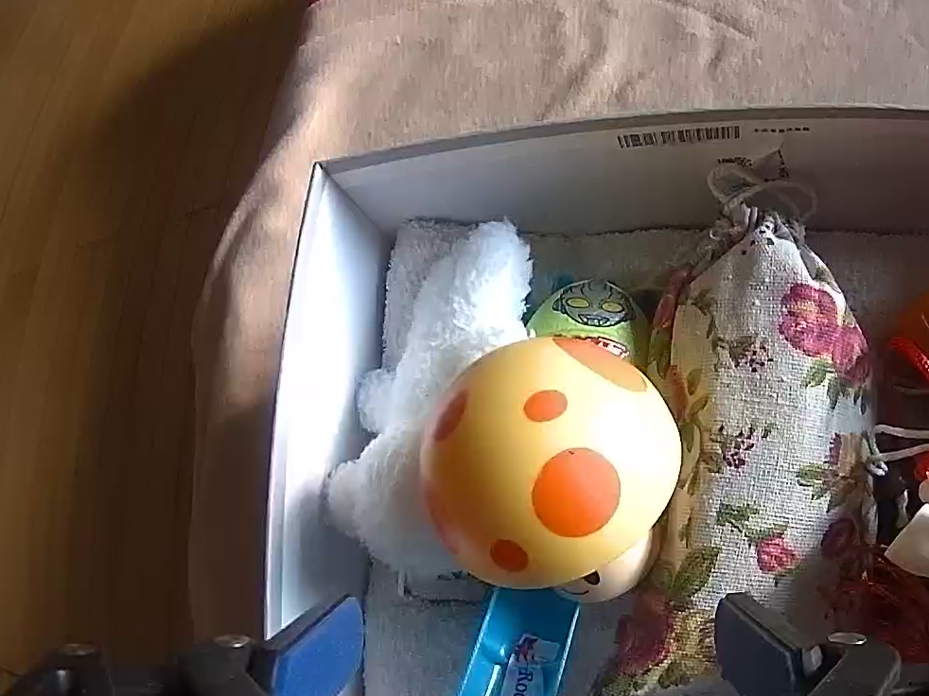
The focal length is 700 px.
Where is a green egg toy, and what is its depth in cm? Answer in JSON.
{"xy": [585, 316], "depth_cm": 22.0}
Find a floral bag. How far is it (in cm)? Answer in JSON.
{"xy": [746, 410], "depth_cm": 18.3}
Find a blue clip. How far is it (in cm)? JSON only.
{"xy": [505, 695], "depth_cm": 19.0}
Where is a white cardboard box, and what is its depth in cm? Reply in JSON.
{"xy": [293, 354], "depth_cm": 21.2}
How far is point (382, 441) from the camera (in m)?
0.212
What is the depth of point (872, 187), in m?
0.219
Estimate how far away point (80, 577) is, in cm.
75.2
